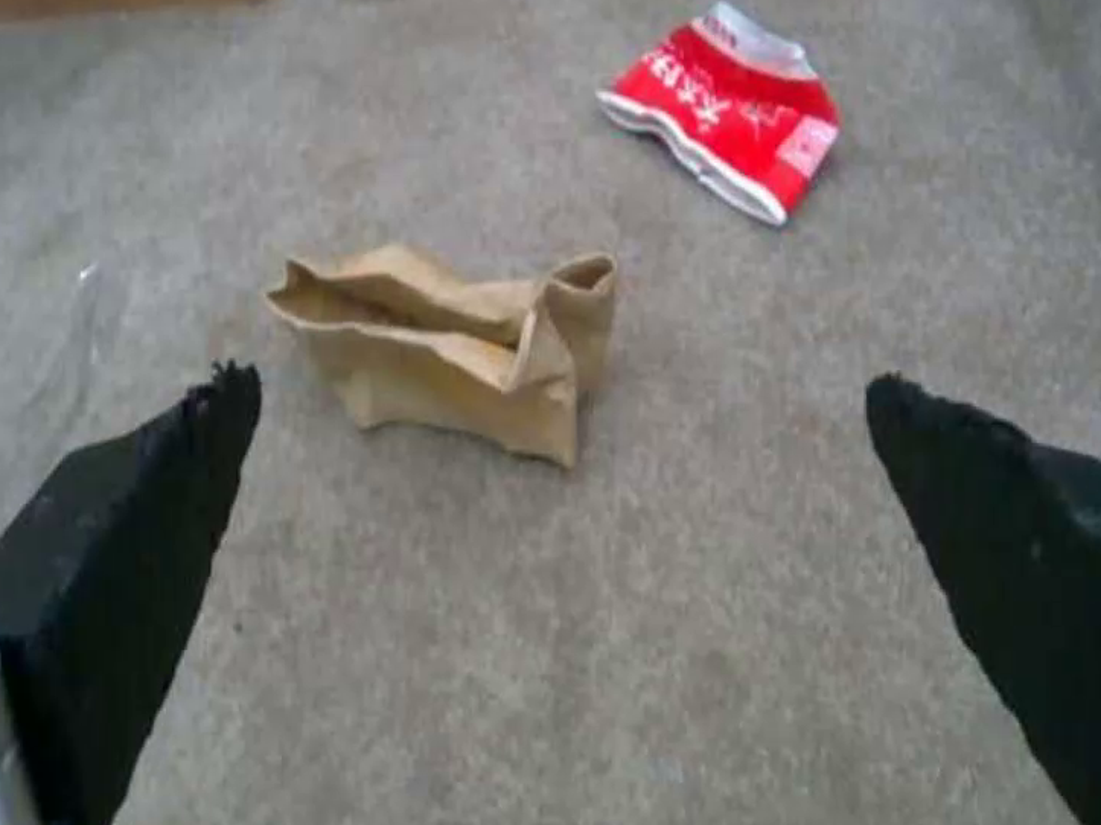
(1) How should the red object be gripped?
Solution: Gently, across its flattened sides
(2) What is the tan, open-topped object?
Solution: It is a crumpled brown paper bag.
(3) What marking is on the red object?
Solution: It has white characters printed on it.
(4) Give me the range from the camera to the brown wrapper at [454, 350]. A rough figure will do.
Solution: around 0.35 m
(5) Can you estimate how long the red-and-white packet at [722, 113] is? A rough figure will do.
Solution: around 0.15 m
